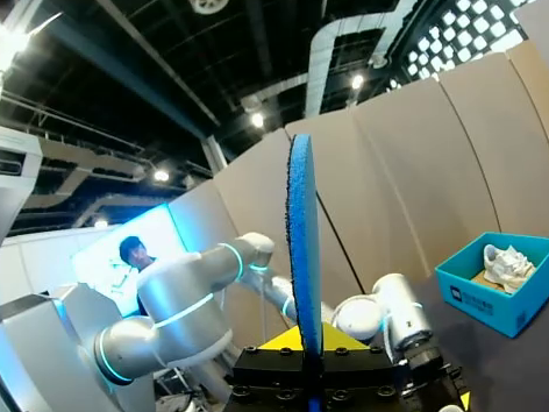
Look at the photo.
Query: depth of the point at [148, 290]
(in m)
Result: 0.343
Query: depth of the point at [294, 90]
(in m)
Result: 5.830
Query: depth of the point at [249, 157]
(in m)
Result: 1.909
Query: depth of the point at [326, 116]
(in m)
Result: 1.801
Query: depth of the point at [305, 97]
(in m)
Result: 5.834
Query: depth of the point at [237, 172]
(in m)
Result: 1.982
